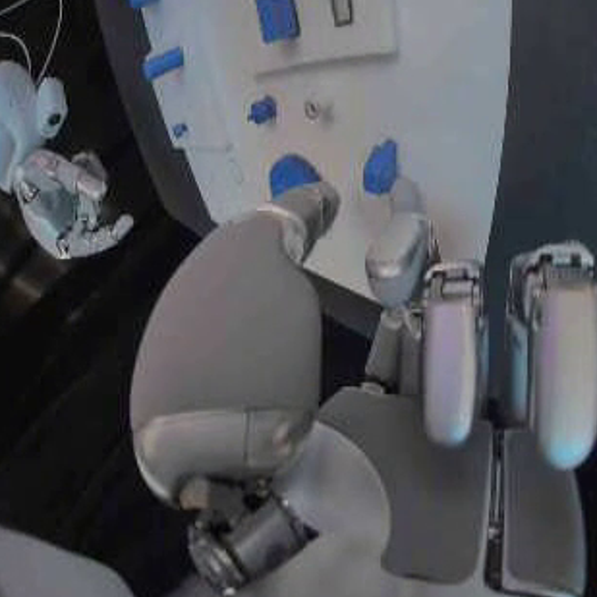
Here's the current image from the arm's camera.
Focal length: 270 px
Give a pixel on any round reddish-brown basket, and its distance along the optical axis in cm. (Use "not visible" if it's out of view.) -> not visible
